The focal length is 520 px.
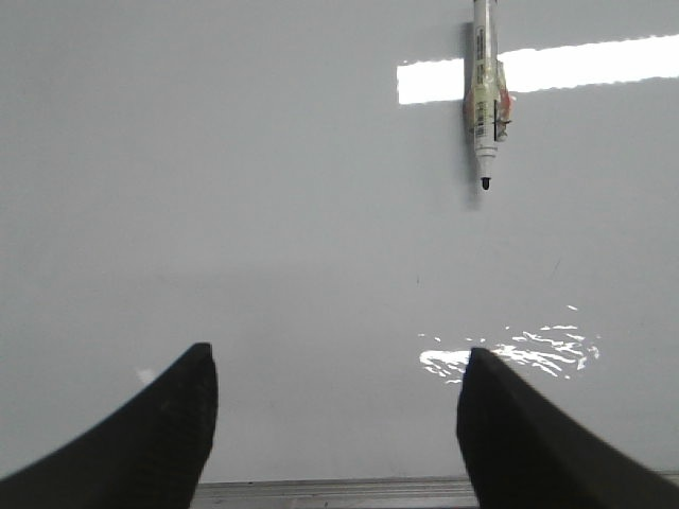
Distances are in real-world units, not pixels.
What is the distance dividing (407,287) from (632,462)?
276mm

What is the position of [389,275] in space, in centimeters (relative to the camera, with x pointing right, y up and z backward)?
(3.3, -2.8, -35.1)

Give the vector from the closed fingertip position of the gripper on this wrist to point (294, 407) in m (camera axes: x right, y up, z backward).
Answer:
(-0.029, -0.081, -0.225)

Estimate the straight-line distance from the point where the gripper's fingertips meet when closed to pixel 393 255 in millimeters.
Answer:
240

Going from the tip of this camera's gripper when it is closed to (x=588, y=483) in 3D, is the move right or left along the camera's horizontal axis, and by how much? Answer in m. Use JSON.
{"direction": "right", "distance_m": 0.032}

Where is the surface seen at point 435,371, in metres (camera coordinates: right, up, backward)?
(0.062, -0.089, -0.339)

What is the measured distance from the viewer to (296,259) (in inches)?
14.08

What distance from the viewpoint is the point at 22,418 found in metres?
0.36

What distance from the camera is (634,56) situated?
36.0 centimetres

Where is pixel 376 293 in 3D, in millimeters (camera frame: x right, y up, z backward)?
(24, -40, -350)

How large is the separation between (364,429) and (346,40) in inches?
10.59

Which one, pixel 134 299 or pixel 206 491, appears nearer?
pixel 206 491

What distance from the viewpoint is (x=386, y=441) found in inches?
13.16

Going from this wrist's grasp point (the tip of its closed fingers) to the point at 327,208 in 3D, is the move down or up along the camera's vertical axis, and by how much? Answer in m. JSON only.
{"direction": "up", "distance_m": 0.050}

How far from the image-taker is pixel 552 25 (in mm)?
368

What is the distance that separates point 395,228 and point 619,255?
14.5 cm

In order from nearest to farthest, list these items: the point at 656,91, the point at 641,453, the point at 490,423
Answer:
the point at 490,423
the point at 641,453
the point at 656,91

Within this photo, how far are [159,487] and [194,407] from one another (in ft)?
0.06

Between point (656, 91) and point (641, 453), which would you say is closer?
point (641, 453)

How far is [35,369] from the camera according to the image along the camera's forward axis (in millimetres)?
361

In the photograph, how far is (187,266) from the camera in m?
0.36

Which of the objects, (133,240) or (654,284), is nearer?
(654,284)

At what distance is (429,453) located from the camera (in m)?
0.33

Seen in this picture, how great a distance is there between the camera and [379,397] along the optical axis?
0.34 metres

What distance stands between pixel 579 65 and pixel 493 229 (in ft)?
0.42

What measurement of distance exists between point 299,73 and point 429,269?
168 mm

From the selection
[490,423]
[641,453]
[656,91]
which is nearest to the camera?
[490,423]
